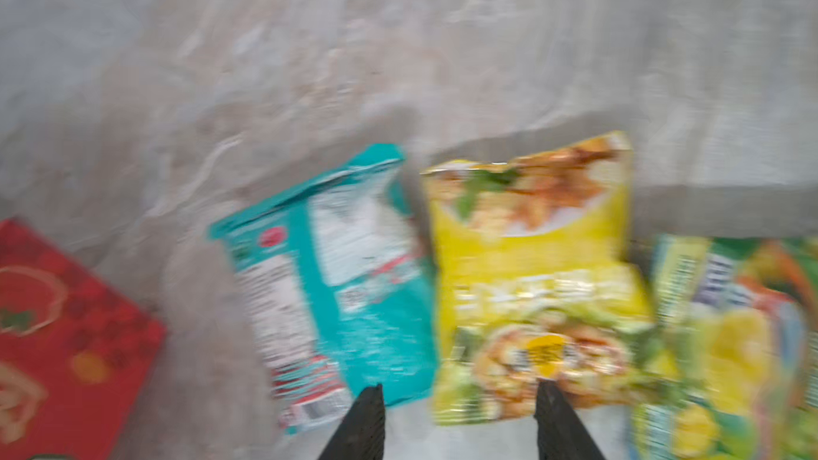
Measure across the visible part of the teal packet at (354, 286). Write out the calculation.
Physical size ≈ 11.5 cm
Edge pixels: (252, 323), (427, 260)
Size in pixels = √((427 - 252)² + (323 - 260)²) = 186 px
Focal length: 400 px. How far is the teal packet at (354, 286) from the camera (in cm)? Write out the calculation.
Distance = focal length · physical size / size in pixels = 400 · 11.5 / 186 = 24.7 cm
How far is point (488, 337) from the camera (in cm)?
22.0
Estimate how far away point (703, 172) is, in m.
0.26
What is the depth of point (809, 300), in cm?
20.5
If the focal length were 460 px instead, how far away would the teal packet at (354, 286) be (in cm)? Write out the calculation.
Distance = focal length · physical size / size in pixels = 460 · 11.5 / 186 = 28.4 cm
